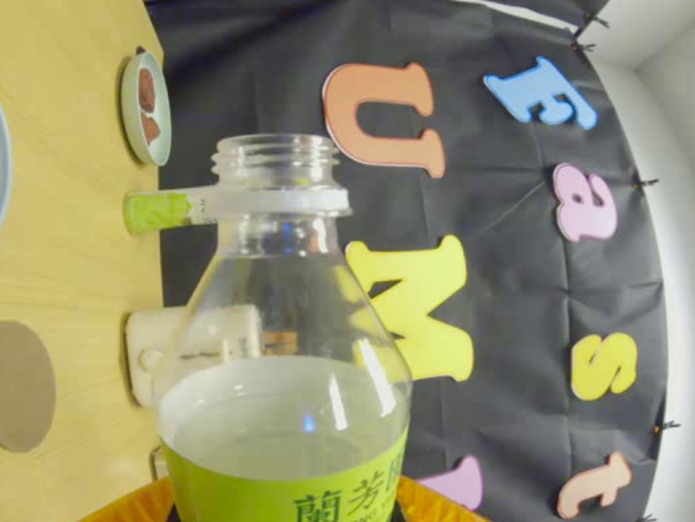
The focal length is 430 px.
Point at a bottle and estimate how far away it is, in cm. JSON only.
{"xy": [284, 377], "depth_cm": 8.5}
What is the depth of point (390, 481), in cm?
9.6
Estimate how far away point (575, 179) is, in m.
0.851
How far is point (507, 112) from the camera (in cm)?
85.6
